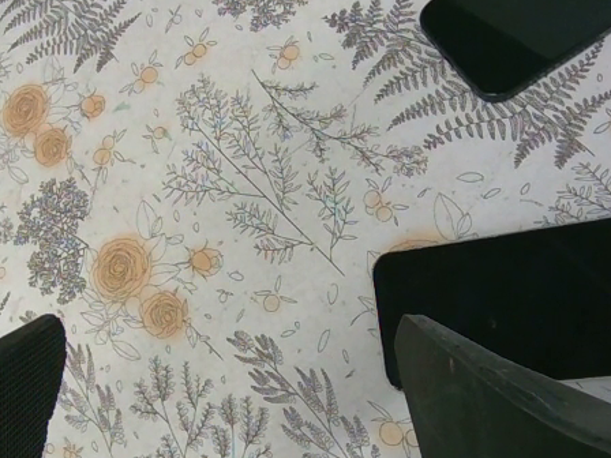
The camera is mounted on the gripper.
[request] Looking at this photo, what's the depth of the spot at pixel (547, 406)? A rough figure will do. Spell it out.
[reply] Nine centimetres
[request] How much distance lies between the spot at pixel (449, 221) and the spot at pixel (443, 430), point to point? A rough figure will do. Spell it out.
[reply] Twenty centimetres
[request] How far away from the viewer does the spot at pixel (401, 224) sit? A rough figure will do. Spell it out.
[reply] Thirty-one centimetres
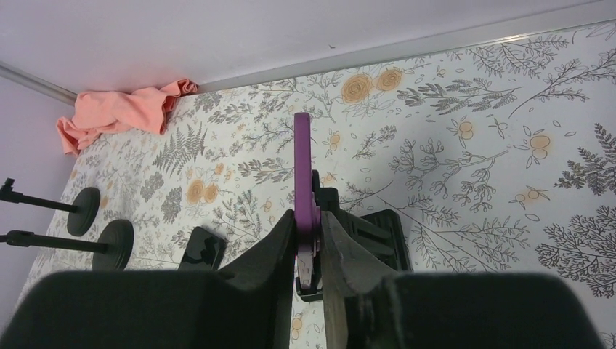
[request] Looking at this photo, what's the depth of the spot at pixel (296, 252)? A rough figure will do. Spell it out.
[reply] Thirteen centimetres
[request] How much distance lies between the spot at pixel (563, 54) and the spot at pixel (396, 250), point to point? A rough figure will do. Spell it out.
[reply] Twenty-one centimetres
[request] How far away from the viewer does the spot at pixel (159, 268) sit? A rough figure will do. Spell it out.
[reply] Forty-eight centimetres
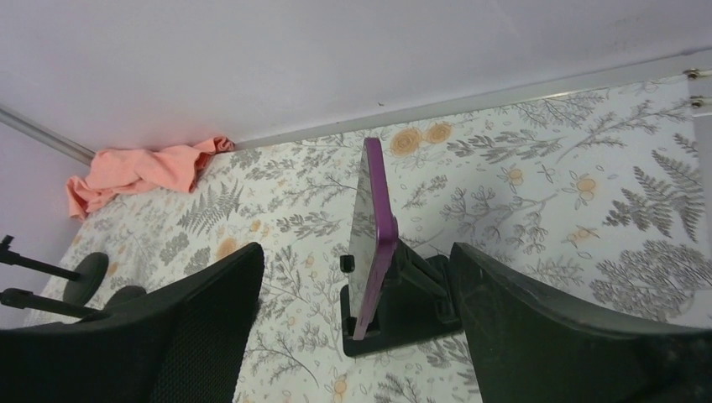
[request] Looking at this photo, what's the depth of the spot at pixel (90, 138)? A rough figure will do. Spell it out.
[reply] Eighty-three centimetres
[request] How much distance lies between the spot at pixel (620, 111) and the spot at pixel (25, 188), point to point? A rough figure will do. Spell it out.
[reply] One hundred eleven centimetres
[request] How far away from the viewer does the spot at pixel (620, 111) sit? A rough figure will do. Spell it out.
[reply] Thirty-one centimetres
